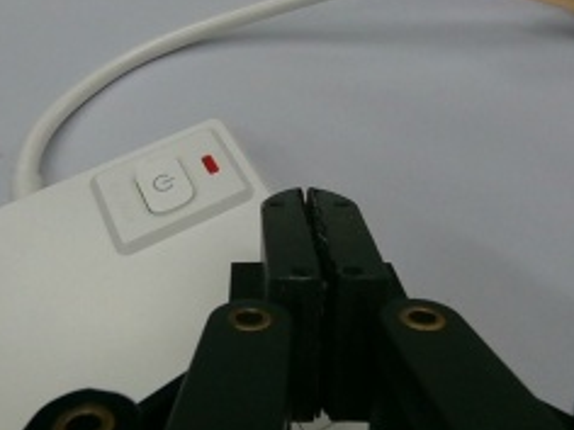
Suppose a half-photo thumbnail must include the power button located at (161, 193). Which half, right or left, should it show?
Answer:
left
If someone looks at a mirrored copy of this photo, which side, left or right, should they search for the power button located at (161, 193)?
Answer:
right
